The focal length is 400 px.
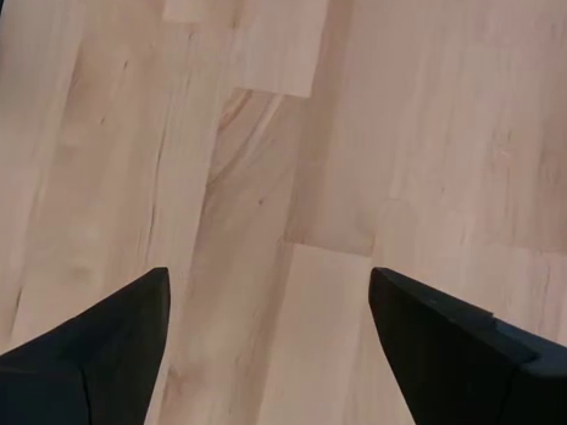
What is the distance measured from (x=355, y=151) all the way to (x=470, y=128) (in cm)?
6.0

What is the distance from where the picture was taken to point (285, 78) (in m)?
0.217

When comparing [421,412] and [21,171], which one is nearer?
[421,412]

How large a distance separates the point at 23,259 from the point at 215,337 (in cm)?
11.8

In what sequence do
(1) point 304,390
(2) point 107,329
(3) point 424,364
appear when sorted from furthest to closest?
(1) point 304,390, (3) point 424,364, (2) point 107,329

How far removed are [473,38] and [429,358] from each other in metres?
0.196

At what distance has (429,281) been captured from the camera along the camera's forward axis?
0.678 ft

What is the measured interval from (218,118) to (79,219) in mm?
96

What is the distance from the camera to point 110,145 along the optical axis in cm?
21.3

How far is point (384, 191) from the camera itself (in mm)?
211

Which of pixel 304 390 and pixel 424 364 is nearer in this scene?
pixel 424 364

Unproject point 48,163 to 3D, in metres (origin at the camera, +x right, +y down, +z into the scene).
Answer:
(-0.136, -0.028, 0.212)

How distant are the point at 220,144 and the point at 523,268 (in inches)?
6.56

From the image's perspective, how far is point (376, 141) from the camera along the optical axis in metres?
0.214

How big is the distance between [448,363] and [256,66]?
0.605 feet

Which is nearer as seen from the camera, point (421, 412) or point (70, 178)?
point (421, 412)

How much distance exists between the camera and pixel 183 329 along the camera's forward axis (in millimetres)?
203

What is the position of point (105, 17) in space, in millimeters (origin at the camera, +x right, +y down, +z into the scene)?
(-105, -116, 221)

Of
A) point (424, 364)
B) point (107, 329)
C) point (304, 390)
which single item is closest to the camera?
point (107, 329)

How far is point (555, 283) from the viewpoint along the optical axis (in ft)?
0.679

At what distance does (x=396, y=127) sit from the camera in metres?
0.215

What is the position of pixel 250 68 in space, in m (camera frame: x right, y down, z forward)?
(-0.019, -0.080, 0.218)

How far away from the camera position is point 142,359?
77 millimetres
